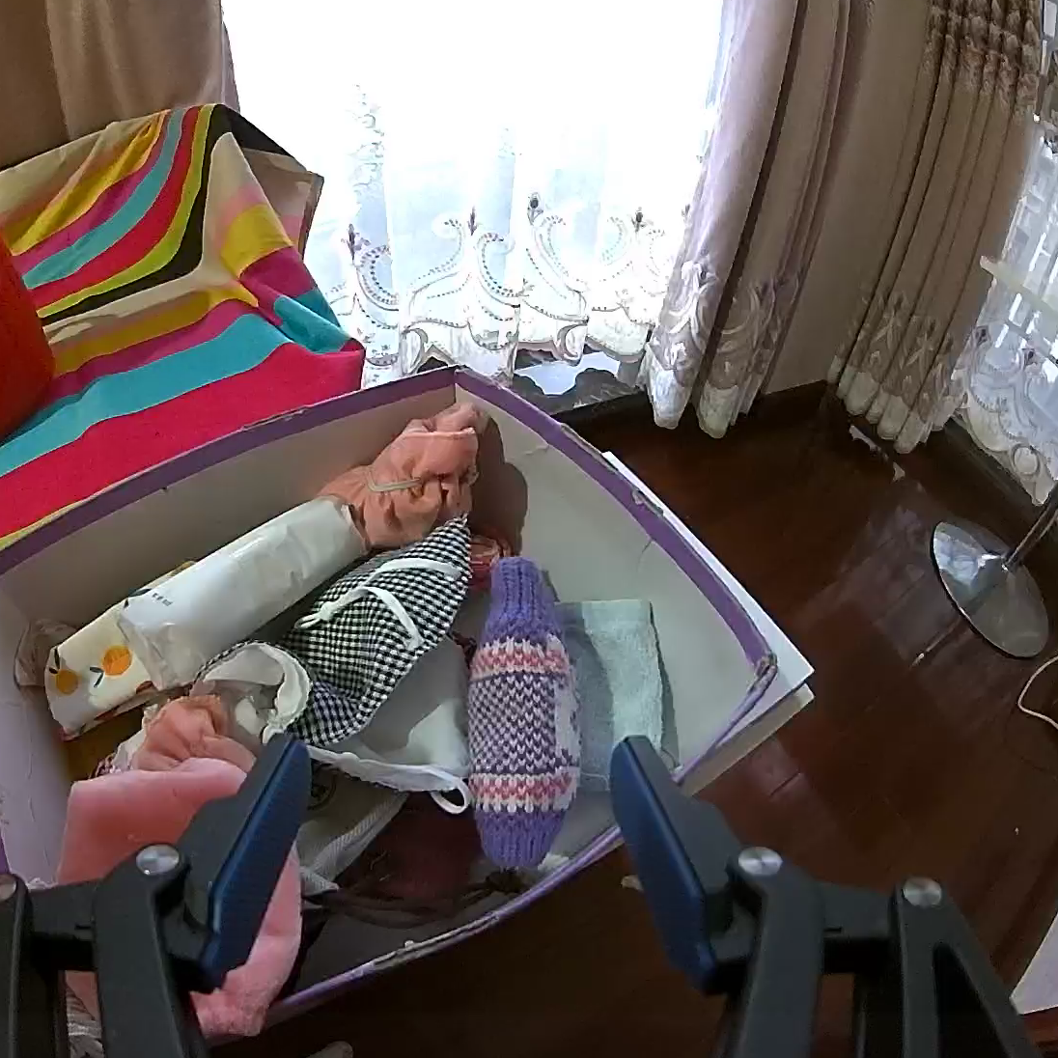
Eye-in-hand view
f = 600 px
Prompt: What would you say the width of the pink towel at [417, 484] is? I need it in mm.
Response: Approximately 49 mm

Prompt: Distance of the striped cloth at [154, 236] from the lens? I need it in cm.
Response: Approximately 47.7 cm

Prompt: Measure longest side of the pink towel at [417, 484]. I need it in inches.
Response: Approximately 2.9 in

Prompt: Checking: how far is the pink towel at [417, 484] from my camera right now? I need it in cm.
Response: Approximately 28.7 cm

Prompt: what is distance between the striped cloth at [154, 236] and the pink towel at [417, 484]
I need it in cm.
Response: Approximately 46.9 cm

